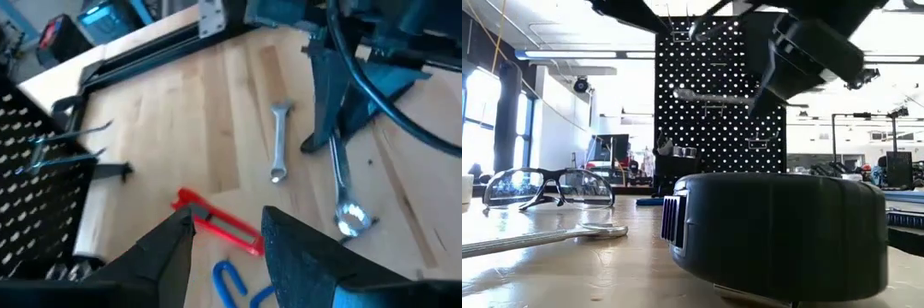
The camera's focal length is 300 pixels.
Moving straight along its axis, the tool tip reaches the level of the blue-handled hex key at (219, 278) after 181 millimetres.
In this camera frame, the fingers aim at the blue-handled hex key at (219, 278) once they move down.
